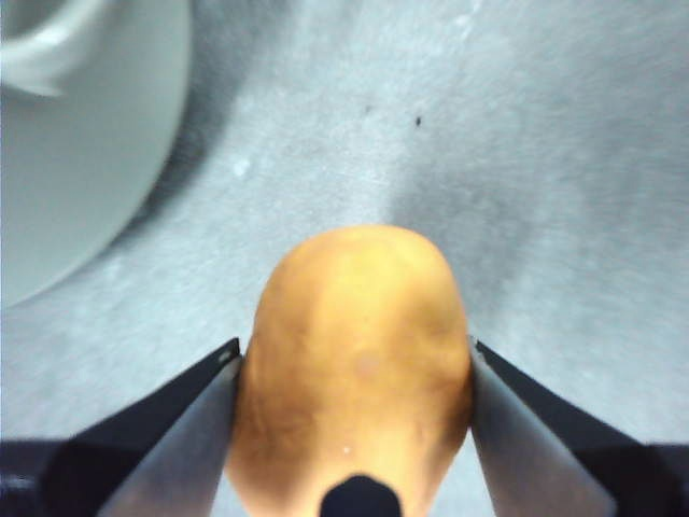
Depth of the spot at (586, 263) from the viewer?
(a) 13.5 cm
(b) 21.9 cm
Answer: (b) 21.9 cm
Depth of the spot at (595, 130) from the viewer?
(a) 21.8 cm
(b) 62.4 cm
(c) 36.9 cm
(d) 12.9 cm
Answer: (a) 21.8 cm
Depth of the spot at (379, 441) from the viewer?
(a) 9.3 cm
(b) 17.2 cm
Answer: (a) 9.3 cm
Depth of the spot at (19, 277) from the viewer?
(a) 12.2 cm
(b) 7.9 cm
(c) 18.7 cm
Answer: (c) 18.7 cm
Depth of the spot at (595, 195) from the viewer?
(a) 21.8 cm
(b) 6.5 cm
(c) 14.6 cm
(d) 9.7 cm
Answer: (a) 21.8 cm
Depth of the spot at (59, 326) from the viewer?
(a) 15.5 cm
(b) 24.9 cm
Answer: (b) 24.9 cm
